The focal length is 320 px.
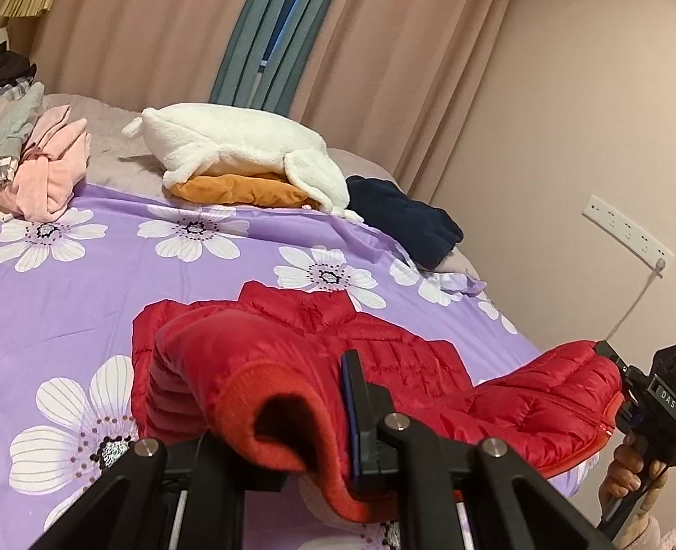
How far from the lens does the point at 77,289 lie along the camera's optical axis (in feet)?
1.169

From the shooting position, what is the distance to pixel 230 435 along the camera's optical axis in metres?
0.063

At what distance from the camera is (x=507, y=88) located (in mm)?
1277

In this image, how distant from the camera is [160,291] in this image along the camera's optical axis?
0.437 meters

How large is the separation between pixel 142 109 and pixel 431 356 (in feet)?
4.725

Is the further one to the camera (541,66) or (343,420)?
(541,66)

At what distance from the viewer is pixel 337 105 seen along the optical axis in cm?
133.6

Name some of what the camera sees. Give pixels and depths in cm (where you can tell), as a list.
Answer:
- purple flowered bedspread [63, 294]: 33.5 cm
- navy garment [406, 221]: 79.9 cm
- socket strip [629, 230]
- red quilted puffer jacket [391, 355]: 45.5 cm
- orange garment [244, 190]: 64.3 cm

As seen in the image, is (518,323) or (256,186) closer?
(256,186)

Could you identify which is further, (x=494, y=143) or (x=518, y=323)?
(x=494, y=143)

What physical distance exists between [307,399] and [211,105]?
76.2 centimetres

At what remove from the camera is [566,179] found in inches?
39.79

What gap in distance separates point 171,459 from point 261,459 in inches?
1.09

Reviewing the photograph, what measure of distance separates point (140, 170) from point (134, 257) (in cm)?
27.2

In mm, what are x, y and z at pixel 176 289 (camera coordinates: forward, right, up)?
(456, -253, -21)

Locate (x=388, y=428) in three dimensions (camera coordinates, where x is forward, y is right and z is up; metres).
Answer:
(0.079, 0.014, -0.041)

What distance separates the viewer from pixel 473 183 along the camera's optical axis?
4.899ft

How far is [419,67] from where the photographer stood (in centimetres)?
131.0
